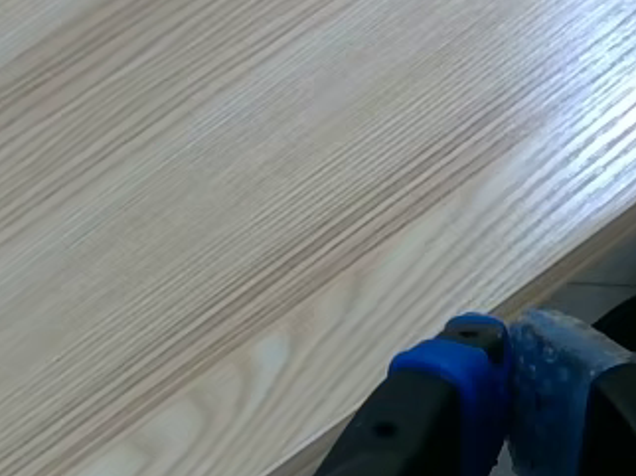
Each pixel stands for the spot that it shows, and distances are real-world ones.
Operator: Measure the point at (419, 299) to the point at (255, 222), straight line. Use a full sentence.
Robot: The point at (255, 222) lies at a distance from the point at (419, 299) of about 0.061 meters.
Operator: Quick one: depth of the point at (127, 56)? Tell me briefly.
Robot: The camera depth at the point at (127, 56) is 0.301 meters.
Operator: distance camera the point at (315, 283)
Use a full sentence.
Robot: The point at (315, 283) has a depth from the camera of 0.226 meters.
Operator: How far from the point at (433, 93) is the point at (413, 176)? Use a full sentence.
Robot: Between the point at (413, 176) and the point at (433, 93), the distance is 0.029 meters.
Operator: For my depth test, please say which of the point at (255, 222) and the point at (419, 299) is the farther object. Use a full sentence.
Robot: Out of the point at (255, 222) and the point at (419, 299), the one further from the camera is the point at (255, 222).
